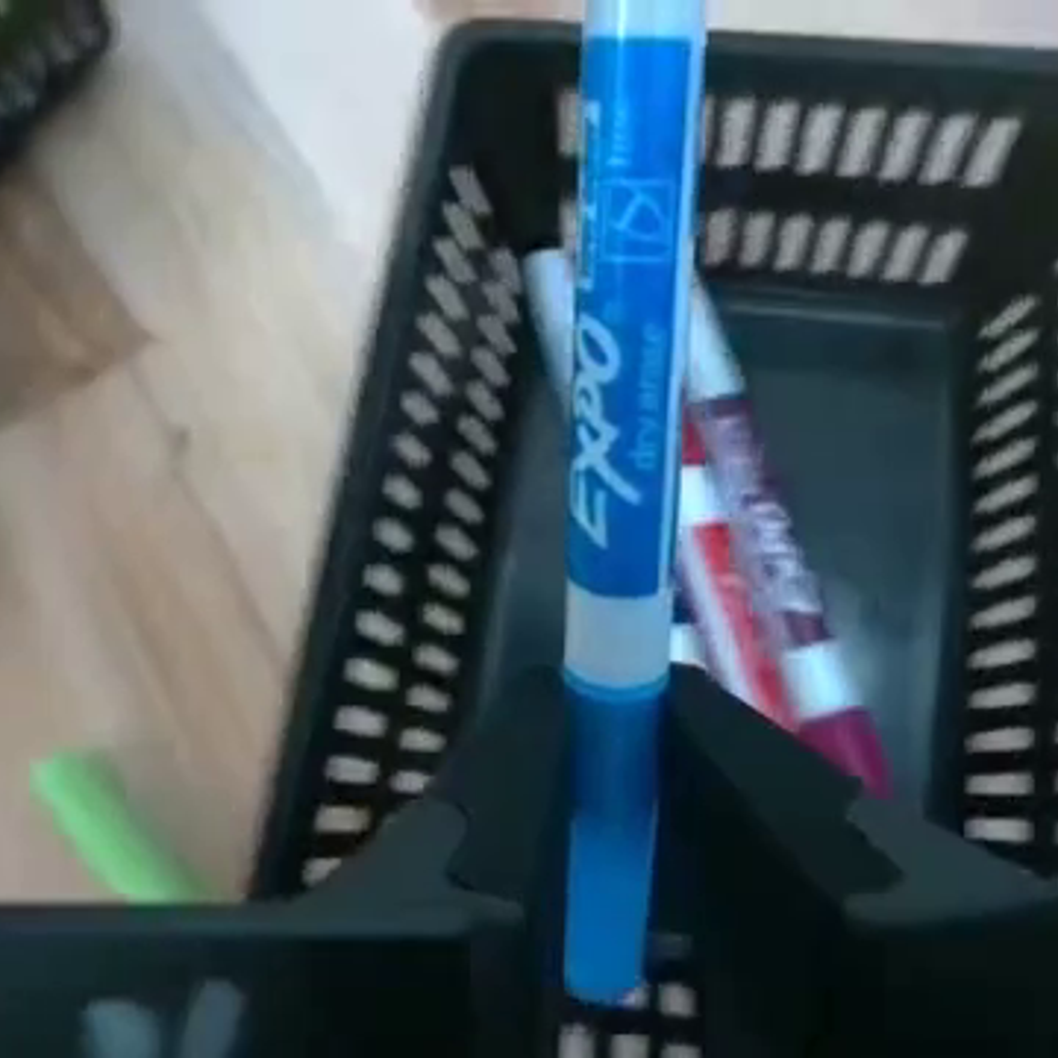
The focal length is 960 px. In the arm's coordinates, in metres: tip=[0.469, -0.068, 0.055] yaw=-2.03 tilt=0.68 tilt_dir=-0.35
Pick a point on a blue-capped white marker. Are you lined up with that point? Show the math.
Blue-capped white marker: at (612, 442)
Going straight down, the gripper lands at: (614, 699)
Offset right in the image ≈ 0.000 m
Offset up in the image ≈ 0.018 m
Image right, in the arm's axes = (cos(yaw), sin(yaw)) = (cos(-2.03), sin(-2.03)) = (-0.443, -0.896)
Image up, in the arm's axes = (-sin(yaw), cos(yaw)) = (0.896, -0.443)
Move = offset right × image right + offset up × image up = 0.000 × (-0.443, -0.896) + 0.018 × (0.896, -0.443) = (0.016, -0.008) m
Target = tip + move = (0.469, -0.068) + (0.016, -0.008) = (0.485, -0.076) m
Distance to move = √(0.016² + (-0.008)²) = 0.018 m
Lined up (within 0.02 m)? 0.018 < 0.02, so yes
